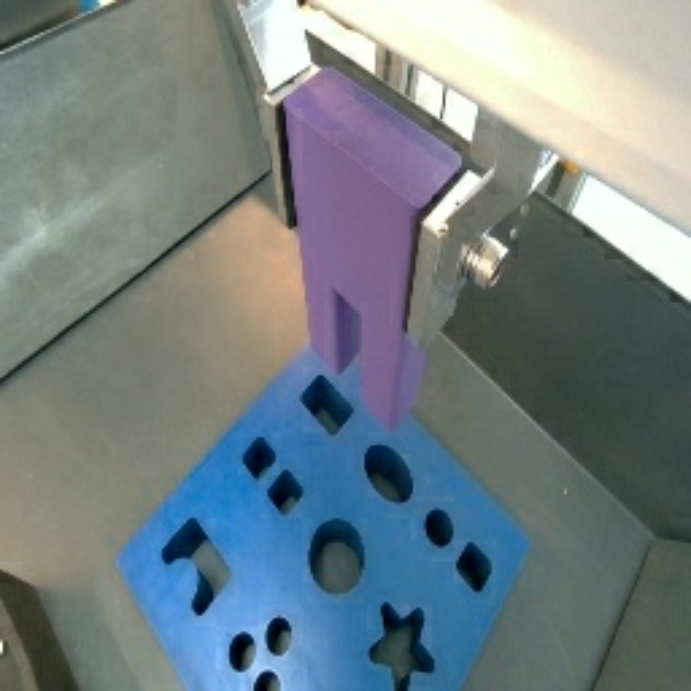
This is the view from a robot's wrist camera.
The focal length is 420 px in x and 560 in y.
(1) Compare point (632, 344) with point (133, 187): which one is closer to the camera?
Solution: Point (632, 344).
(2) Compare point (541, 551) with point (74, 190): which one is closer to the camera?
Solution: Point (541, 551).
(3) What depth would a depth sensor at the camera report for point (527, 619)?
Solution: 34.9 cm.
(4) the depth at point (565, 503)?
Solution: 39.3 cm.
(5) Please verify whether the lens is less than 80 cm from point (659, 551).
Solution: Yes.
